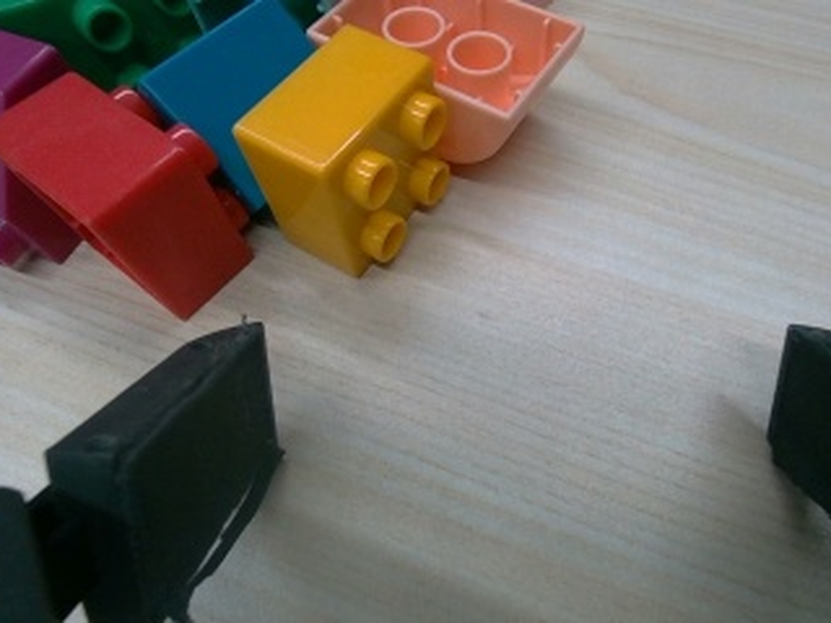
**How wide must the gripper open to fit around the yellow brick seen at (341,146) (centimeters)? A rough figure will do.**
4 centimeters

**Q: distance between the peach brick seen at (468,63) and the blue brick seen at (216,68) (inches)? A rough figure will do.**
They're about 2 inches apart.

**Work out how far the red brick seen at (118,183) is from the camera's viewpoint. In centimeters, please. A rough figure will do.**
Estimated at 9 centimeters.

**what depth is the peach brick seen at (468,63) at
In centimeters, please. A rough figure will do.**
Looks like 12 centimeters.

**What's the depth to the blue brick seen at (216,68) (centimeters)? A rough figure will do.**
It's 10 centimeters away.

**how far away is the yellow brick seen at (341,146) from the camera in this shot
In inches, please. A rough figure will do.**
4 inches or so.

